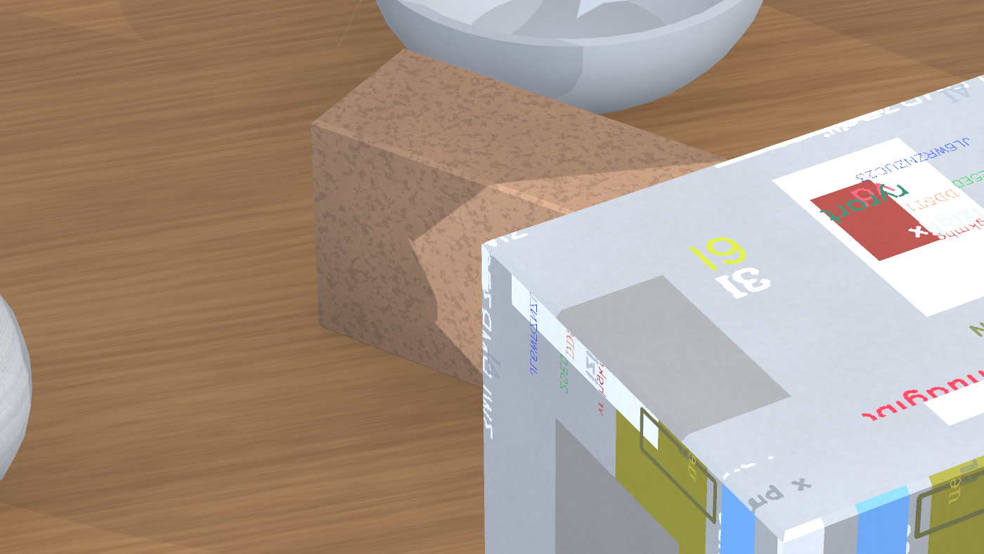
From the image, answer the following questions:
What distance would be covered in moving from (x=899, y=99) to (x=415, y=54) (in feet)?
0.42

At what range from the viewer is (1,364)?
2.462 feet

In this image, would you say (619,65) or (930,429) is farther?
(619,65)

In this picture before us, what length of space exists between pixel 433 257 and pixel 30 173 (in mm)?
115

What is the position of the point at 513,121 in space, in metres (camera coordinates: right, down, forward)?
(0.004, -0.030, 0.797)

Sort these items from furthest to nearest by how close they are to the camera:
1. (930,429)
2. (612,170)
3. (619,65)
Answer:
(619,65)
(612,170)
(930,429)

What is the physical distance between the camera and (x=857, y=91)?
2.938ft

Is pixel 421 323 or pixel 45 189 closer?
pixel 421 323

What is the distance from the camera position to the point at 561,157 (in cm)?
78.6

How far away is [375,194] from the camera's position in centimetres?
79.8

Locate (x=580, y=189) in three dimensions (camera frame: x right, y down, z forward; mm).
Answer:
(17, -16, 778)

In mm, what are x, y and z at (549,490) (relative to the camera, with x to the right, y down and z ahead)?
(7, 25, 496)

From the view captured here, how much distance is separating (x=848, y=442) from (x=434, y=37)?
413 millimetres

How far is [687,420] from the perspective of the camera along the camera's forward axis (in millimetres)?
462

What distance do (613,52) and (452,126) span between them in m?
0.07

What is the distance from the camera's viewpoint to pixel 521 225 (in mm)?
780

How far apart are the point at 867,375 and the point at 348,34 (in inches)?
18.05

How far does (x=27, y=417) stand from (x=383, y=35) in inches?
7.19

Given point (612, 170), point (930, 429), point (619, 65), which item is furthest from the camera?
point (619, 65)

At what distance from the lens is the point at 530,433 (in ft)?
1.62

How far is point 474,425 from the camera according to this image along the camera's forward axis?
80.0 cm

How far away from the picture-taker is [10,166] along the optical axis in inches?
34.42

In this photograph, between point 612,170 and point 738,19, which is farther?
point 738,19
